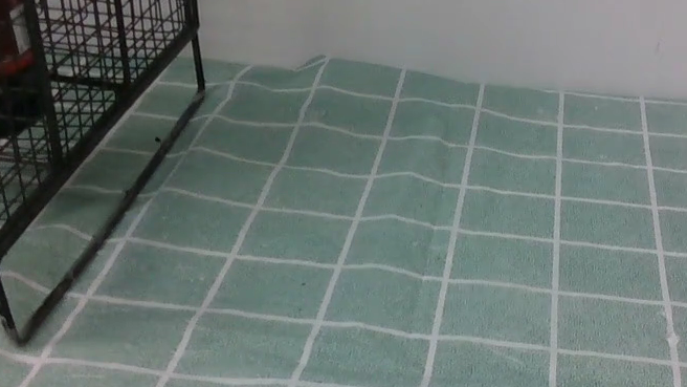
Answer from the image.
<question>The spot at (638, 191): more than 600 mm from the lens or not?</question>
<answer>no</answer>
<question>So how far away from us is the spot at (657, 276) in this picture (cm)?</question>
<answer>40.8 cm</answer>
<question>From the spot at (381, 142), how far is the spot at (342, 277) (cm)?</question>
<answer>11.7 cm</answer>
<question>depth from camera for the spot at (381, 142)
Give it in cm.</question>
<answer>50.1 cm</answer>
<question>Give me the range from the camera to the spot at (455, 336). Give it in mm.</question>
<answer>373 mm</answer>
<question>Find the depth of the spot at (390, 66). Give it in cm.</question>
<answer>57.8 cm</answer>
